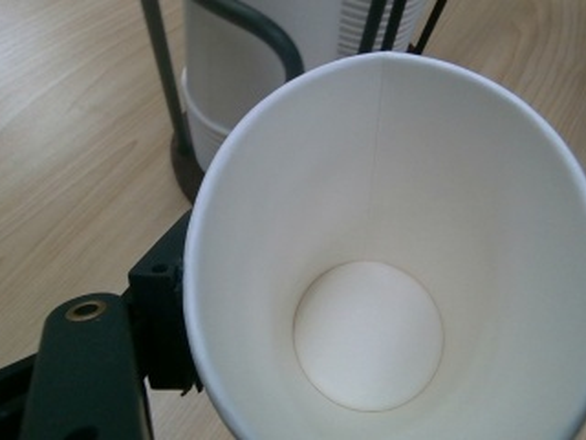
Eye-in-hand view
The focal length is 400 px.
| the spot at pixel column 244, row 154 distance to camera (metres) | 0.073 |
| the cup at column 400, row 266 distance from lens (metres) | 0.123 |
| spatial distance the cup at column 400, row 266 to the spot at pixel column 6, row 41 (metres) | 0.304 |
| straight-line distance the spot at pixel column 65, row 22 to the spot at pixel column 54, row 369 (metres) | 0.313 |
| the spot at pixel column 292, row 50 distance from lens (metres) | 0.119 |
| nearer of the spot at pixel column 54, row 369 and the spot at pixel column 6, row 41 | spot at pixel column 54, row 369 |
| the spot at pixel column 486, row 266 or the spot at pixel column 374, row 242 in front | spot at pixel column 486, row 266 |
